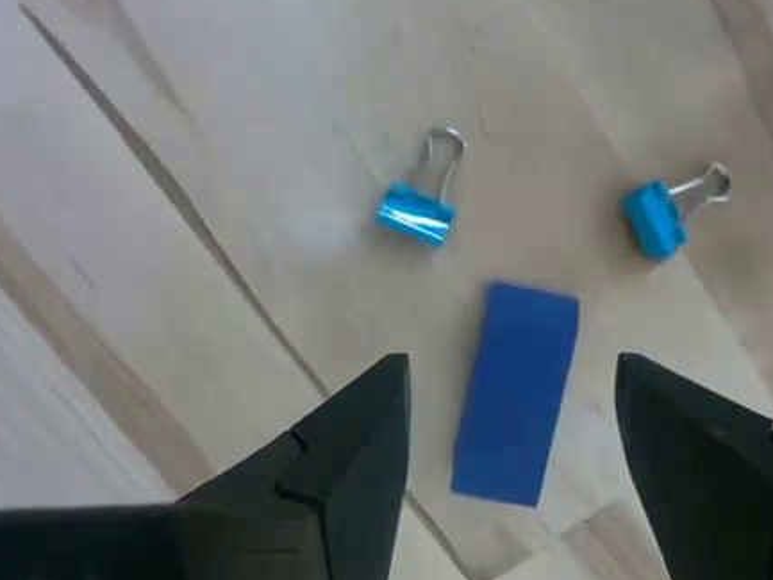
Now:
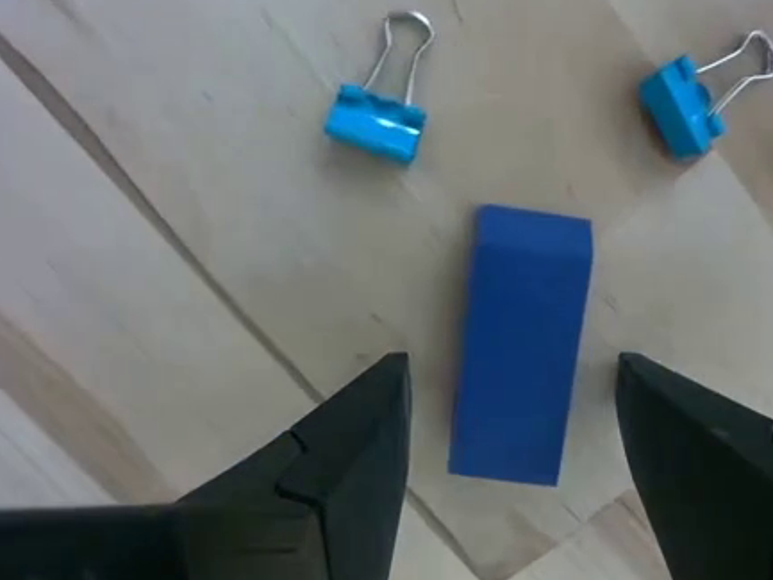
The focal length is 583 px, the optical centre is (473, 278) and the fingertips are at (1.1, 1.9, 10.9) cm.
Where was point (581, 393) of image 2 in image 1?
[561, 434]
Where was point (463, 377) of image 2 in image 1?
[467, 415]
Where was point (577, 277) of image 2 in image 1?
[565, 342]
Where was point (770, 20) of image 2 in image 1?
[728, 153]
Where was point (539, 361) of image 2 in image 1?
[529, 410]
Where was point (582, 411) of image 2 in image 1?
[560, 450]
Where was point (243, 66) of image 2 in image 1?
[314, 162]
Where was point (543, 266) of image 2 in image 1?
[539, 332]
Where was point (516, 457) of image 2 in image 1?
[505, 481]
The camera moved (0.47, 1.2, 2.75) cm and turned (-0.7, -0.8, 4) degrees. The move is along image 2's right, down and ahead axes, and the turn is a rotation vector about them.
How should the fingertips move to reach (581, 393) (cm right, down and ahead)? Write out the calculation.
Same point in image 1: (561, 434)
Lens distortion: small
Without the rotation = (561, 434) rotated by (0.7, 0.8, -4) degrees = (579, 420)
Disparity in y = 420 - 393 = 27 px
Pixels from centre = 420 - 278 = 142 px
Depth = (focal length * move down - pixels from centre * move ahead) / disparity = (583 * 1.2 - 142 * 2.75) / 27 = (699.6 - 390.5) / 27 = 309.1 / 27 = 11.4 cm
Right of the camera = (x - centre x) * depth / focal length = (581 - 473) * 11.4 / 583 = 2.1 cm
Down from the camera = (y - centre y) * depth / focal length = (393 - 278) * 11.4 / 583 = 2.2 cm
Offset = (right, down, depth) - fingertips = (2.1, 2.2, 11.4) - (1.1, 1.9, 10.9) = (1.0, 0.3, 0.5) cm
Between the fingers? yes
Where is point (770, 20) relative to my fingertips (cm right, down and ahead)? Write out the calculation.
Same point in image 1: (728, 153)
Lens distortion: small
Without the rotation = (728, 153) rotated by (0.7, 0.8, -4) degrees = (729, 127)
Disparity in y = 127 - 20 = 107 px
Pixels from centre = 127 - 278 = -151 px
Depth = (focal length * move down - pixels from centre * move ahead) / disparity = (583 * 1.2 - (-151) * 2.75) / 107 = (699.6 - (-415.25)) / 107 = 1114.85 / 107 = 10.4 cm
Right of the camera = (x - centre x) * depth / focal length = (770 - 473) * 10.4 / 583 = 5.3 cm
Down from the camera = (y - centre y) * depth / focal length = (20 - 278) * 10.4 / 583 = -4.6 cm
Offset = (right, down, depth) - fingertips = (5.3, -4.6, 10.4) - (1.1, 1.9, 10.9) = (4.2, -6.5, -0.5) cm
Between the fingers? no
